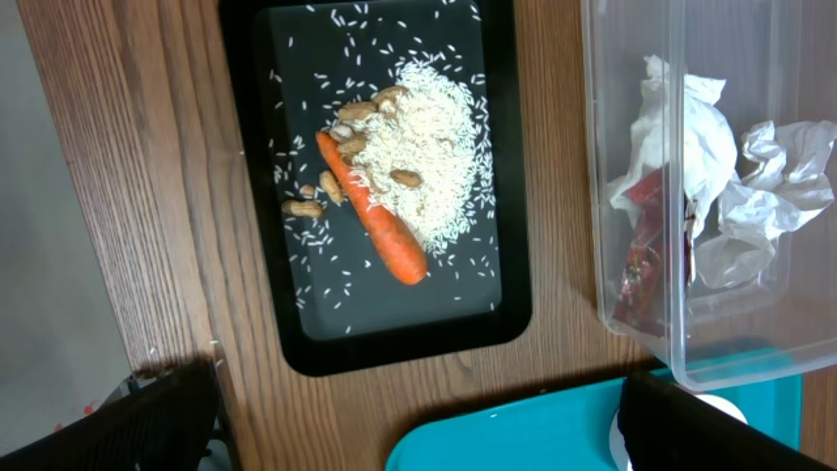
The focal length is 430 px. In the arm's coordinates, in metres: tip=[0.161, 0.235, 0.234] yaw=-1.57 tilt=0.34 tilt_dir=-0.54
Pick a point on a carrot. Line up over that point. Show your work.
Carrot: pixel (399, 250)
Going straight down, the gripper lands at: (362, 230)
Gap right in the picture ≈ 0.026 m
Gap up in the picture ≈ -0.012 m
Picture right, in the arm's axes = (cos(yaw), sin(yaw)) = (cos(-1.57), sin(-1.57)) = (0.001, -1.000)
Picture up, in the arm's axes = (-sin(yaw), cos(yaw)) = (1.000, 0.001)
Move = gap right · picture right + gap up · picture up = 0.026 · (0.001, -1.000) + (-0.012) · (1.000, 0.001) = (-0.012, -0.026) m
Goal = tip + move = (0.161, 0.235) + (-0.012, -0.026) = (0.149, 0.209) m
Length of the move = √((-0.012)² + (-0.026)²) = 0.029 m
Already lined up (within 0.02 m)? 0.029 ≥ 0.02, so no
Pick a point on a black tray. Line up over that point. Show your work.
Black tray: pixel (396, 322)
Going straight down, the gripper lands at: (362, 230)
Gap right in the picture ≈ 0.027 m
Gap up in the picture ≈ -0.076 m
Picture right, in the arm's axes = (cos(yaw), sin(yaw)) = (cos(-1.57), sin(-1.57)) = (0.001, -1.000)
Picture up, in the arm's axes = (-sin(yaw), cos(yaw)) = (1.000, 0.001)
Move = gap right · picture right + gap up · picture up = 0.027 · (0.001, -1.000) + (-0.076) · (1.000, 0.001) = (-0.076, -0.027) m
Goal = tip + move = (0.161, 0.235) + (-0.076, -0.027) = (0.085, 0.208) m
Length of the move = √((-0.076)² + (-0.027)²) = 0.081 m
Already lined up (within 0.02 m)? 0.081 ≥ 0.02, so no
